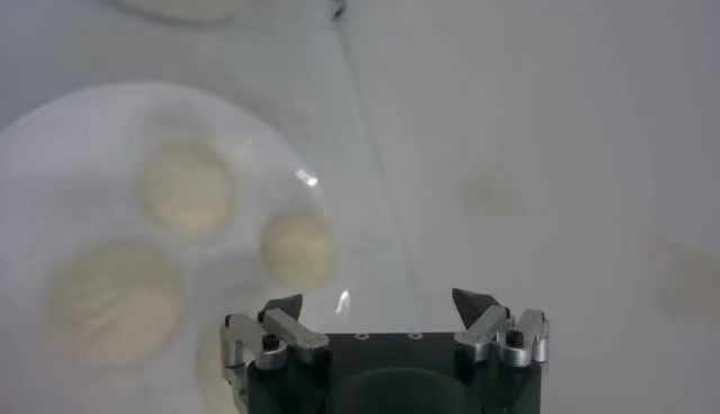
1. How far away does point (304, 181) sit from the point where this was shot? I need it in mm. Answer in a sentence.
The camera is separated from point (304, 181) by 429 mm.
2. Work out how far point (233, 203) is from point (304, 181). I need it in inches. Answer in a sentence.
The real-world distance between point (233, 203) and point (304, 181) is approximately 3.6 in.
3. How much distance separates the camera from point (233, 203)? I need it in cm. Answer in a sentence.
The estimated depth of point (233, 203) from the camera is 36.4 cm.
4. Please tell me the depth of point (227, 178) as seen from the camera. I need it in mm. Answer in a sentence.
Along the camera's viewing axis, point (227, 178) is 368 mm out.
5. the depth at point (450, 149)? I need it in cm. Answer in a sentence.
Looking through the camera, point (450, 149) is about 52.3 cm away.
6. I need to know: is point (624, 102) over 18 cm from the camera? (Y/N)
Y
